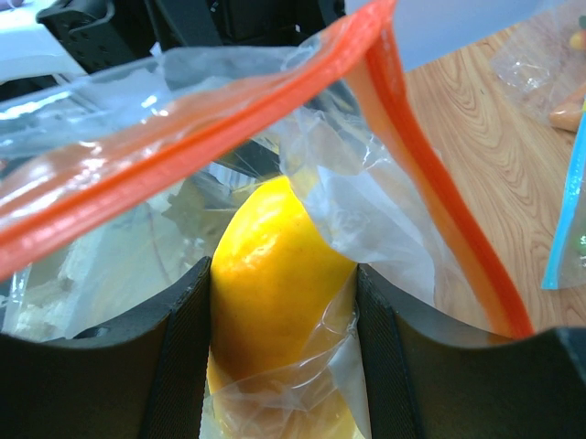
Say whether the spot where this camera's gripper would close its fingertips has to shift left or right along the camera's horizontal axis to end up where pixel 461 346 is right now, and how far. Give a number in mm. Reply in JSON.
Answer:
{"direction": "right", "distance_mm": 29}

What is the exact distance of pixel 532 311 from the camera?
0.35 meters

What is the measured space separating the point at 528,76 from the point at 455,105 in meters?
0.10

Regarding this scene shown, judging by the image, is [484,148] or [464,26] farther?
[464,26]

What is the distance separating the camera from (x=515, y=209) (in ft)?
1.36

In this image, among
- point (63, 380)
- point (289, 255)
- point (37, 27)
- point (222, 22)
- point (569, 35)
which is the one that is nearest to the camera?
point (63, 380)

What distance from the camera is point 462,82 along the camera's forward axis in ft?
1.85

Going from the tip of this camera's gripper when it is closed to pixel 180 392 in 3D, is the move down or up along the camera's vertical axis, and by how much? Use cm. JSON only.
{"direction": "down", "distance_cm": 2.3}

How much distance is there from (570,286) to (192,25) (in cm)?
38.7

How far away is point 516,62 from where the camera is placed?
0.48 m

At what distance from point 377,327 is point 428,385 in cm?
3.6

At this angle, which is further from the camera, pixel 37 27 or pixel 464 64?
pixel 464 64

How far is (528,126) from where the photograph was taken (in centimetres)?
46.4

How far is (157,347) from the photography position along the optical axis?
0.238 ft

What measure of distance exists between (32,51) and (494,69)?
0.55 m

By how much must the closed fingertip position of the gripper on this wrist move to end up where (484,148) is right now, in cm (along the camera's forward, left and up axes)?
(33.1, -26.8, 11.5)

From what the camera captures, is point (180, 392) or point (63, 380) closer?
point (63, 380)

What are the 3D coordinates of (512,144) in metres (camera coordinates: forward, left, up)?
(0.462, -0.294, 0.097)

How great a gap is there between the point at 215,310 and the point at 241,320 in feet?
0.04

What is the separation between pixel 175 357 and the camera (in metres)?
0.08

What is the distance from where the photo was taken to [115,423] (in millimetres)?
60

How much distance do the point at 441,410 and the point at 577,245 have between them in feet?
1.22

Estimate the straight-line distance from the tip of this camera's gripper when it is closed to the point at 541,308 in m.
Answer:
0.33

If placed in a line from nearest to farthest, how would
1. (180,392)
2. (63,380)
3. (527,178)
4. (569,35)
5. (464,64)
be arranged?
(63,380)
(180,392)
(527,178)
(569,35)
(464,64)

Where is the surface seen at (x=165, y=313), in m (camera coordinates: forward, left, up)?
(0.086, 0.030, -0.023)

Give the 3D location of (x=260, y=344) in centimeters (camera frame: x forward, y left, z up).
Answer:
(11.4, 0.9, -4.1)

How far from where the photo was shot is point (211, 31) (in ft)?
0.53
